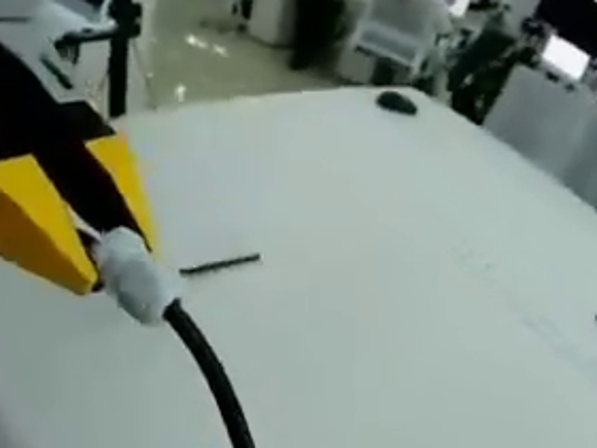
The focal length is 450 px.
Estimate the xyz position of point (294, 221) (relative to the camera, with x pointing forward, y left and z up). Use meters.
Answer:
(0.517, 0.005, 0.002)

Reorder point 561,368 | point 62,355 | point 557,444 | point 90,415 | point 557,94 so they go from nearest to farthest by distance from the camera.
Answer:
point 90,415, point 62,355, point 557,444, point 561,368, point 557,94

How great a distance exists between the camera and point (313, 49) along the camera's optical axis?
3679 millimetres

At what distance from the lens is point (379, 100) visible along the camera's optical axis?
3.214 ft

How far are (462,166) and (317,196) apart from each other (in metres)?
0.392

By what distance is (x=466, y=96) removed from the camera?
2.560 meters

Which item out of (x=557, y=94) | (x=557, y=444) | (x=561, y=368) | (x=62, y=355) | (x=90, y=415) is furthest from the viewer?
(x=557, y=94)

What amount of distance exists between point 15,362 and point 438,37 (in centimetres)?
322.4

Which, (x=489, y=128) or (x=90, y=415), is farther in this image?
(x=489, y=128)

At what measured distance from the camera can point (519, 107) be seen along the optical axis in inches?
41.93

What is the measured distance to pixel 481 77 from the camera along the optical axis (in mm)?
2447

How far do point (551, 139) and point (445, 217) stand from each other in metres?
0.626

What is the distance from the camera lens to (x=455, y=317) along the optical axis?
0.460 m

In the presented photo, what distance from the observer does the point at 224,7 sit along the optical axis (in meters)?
4.371

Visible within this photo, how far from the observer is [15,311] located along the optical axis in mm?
313

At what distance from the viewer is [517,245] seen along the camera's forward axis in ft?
2.106

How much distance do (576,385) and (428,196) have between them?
354 mm

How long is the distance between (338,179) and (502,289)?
26.9 centimetres

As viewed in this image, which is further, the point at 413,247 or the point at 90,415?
the point at 413,247

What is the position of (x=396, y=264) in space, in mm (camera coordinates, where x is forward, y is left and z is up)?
(505, -112, -44)

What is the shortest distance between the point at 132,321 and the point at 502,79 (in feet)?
8.258

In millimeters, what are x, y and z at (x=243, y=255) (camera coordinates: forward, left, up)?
(445, 55, -32)

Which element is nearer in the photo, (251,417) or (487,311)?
(251,417)
